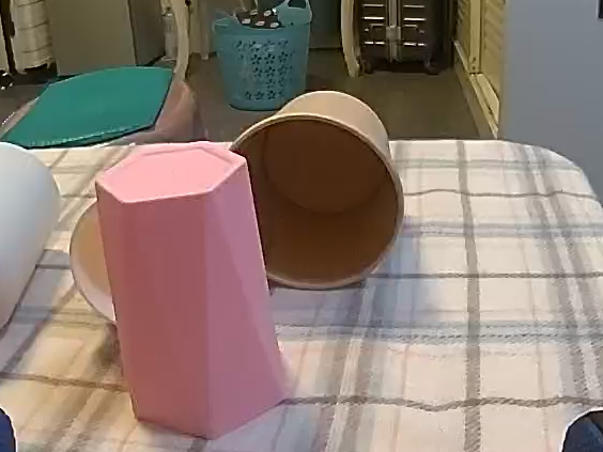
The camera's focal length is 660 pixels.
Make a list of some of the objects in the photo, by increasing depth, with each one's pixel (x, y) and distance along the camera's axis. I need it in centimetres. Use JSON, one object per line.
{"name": "pink geometric vase", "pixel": [200, 355], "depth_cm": 22.3}
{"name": "brown paper cup", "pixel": [88, 265], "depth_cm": 28.4}
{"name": "brown paper cup", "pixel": [327, 191], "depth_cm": 38.1}

